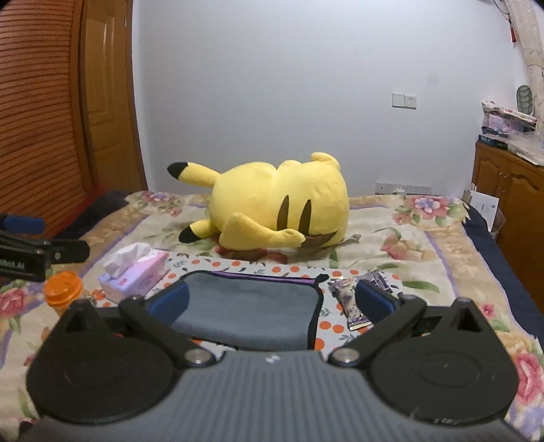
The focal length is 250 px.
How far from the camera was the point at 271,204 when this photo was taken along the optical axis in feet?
2.098

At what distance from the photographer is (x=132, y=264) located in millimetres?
490

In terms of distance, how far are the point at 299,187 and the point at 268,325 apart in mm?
352

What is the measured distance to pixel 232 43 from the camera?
4.529ft

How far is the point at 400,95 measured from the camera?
132.0 cm

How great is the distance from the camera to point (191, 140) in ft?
5.742

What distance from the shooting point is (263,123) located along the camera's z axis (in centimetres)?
160.3

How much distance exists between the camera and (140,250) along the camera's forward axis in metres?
0.518

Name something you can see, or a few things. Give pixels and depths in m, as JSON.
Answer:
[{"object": "bed", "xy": [441, 268], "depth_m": 0.537}, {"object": "tissue box", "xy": [136, 271], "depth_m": 0.476}]

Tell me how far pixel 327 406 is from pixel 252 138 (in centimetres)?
174.3

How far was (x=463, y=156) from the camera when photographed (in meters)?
1.360

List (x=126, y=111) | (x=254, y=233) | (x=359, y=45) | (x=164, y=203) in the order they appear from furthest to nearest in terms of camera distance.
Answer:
1. (x=126, y=111)
2. (x=359, y=45)
3. (x=164, y=203)
4. (x=254, y=233)

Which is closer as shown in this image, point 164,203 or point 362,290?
point 362,290

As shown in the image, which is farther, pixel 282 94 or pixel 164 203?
pixel 282 94

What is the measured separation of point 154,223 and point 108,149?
1.109 m

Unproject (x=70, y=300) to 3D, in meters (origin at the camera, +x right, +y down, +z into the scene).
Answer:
(-0.322, 0.125, 0.290)

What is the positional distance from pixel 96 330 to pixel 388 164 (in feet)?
5.751

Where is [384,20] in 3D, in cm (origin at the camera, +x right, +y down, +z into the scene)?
(72.2, -131.0, 111.2)
